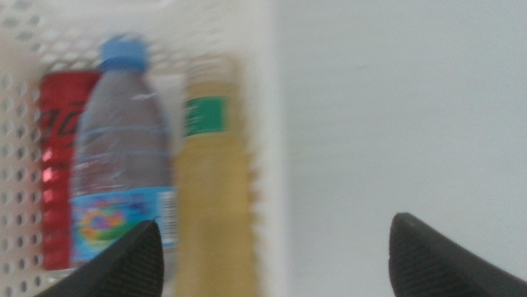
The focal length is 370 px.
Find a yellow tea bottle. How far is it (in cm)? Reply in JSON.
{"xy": [215, 190], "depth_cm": 26.0}
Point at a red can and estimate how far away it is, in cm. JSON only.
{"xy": [58, 166], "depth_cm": 28.6}
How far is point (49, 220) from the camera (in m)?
0.282
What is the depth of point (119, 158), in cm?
24.6
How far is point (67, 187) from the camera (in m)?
0.286
